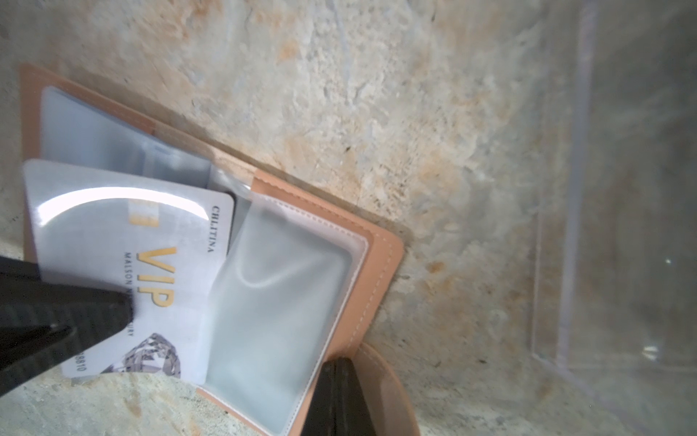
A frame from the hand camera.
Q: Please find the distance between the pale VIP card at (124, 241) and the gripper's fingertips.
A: Distance is 9.2 cm.
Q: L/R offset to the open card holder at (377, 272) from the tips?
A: Should be 1.4 cm to the right.
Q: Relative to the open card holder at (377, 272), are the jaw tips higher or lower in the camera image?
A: In the camera image, the jaw tips appear lower than the open card holder at (377, 272).
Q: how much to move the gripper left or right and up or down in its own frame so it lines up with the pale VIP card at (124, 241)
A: Go 7.9 cm to the left and 4.4 cm up.
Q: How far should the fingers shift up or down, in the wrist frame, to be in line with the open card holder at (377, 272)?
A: You need 3.5 cm up.
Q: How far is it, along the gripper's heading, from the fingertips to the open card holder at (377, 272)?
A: Around 1.2 cm forward.
